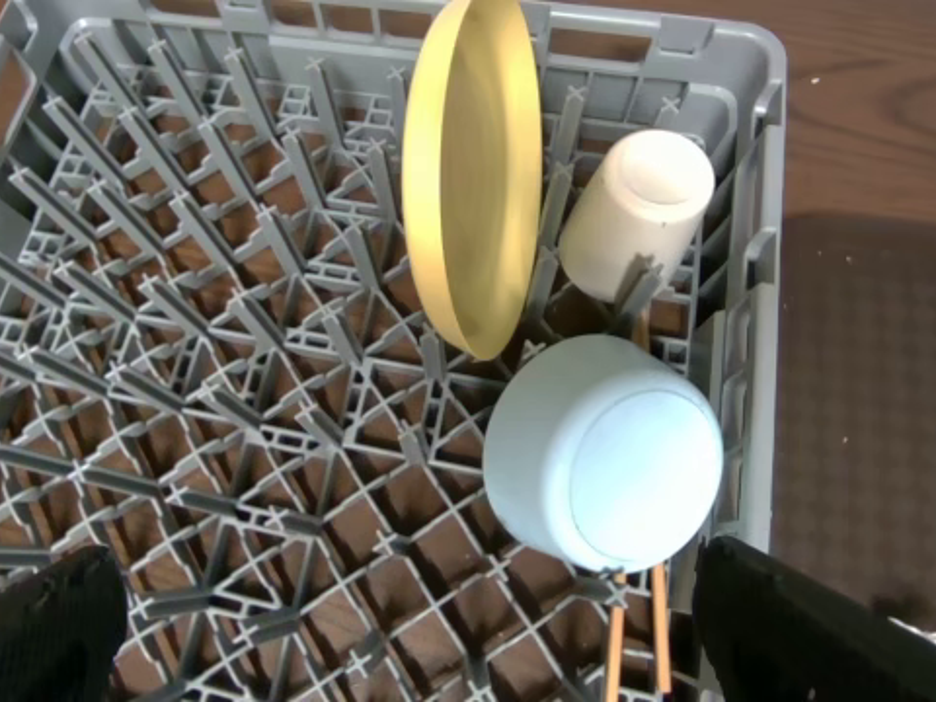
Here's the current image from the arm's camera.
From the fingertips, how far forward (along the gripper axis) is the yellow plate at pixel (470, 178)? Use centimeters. About 29.2 cm along the axis.
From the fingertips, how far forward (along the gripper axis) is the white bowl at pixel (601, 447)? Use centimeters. About 16.1 cm along the axis.
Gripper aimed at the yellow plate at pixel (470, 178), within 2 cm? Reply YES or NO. NO.
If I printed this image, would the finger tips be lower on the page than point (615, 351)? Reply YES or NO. YES.
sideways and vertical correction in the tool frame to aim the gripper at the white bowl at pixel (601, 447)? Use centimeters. Go 8.9 cm right and 8.8 cm down.
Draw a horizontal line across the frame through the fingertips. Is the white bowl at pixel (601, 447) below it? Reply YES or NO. NO.
